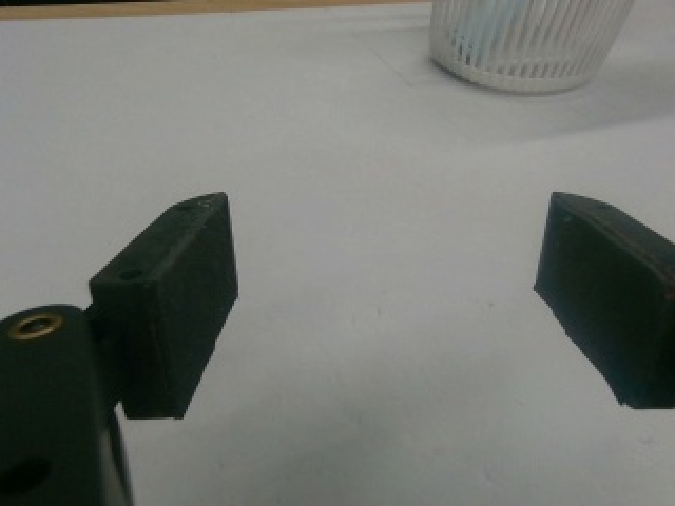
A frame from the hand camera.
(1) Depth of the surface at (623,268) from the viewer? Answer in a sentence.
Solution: Its depth is about 8.0cm.
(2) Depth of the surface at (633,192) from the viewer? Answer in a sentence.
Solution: Its depth is about 22.1cm.
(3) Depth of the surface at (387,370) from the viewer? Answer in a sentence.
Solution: Its depth is about 14.5cm.
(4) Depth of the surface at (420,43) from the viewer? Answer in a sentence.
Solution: Its depth is about 34.2cm.
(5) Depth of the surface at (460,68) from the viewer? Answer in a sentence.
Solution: Its depth is about 29.1cm.
